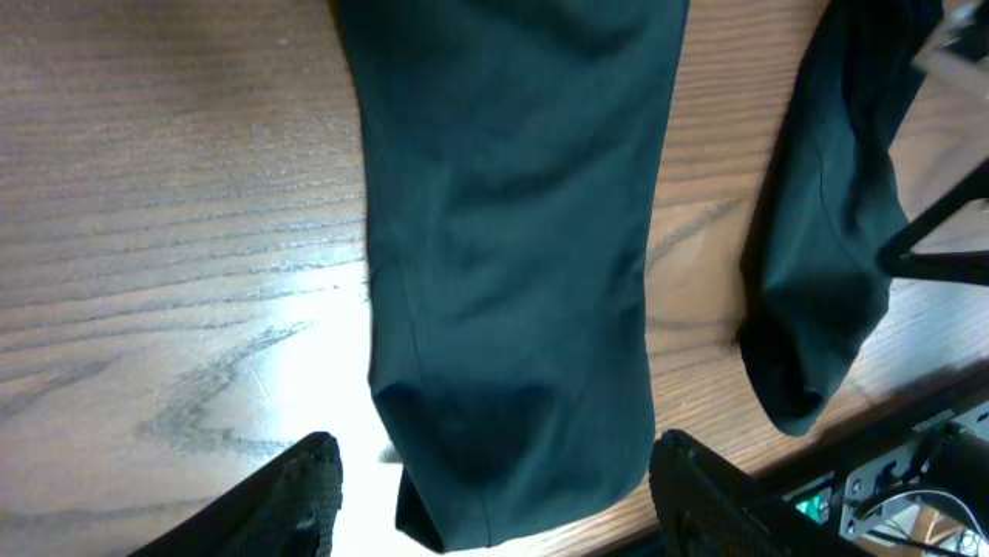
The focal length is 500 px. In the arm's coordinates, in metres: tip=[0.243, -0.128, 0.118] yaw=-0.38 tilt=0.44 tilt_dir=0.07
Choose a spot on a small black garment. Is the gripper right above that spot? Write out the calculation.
Small black garment: at (829, 217)
Going straight down, the gripper lands at: (375, 285)
Offset right in the picture ≈ 0.256 m
Offset up in the picture ≈ 0.017 m
Picture right, in the arm's axes = (cos(yaw), sin(yaw)) = (cos(-0.38), sin(-0.38)) = (0.929, -0.371)
Picture up, in the arm's axes = (-sin(yaw), cos(yaw)) = (0.371, 0.929)
Move = offset right × picture right + offset up × picture up = 0.256 × (0.929, -0.371) + 0.017 × (0.371, 0.929) = (0.244, -0.079) m
New position = tip + move = (0.243, -0.128) + (0.244, -0.079) = (0.487, -0.207) m
Length of the move = √(0.244² + (-0.079)²) = 0.256 m
Lined up (within 0.02 m)? 0.256 ≥ 0.02, so no
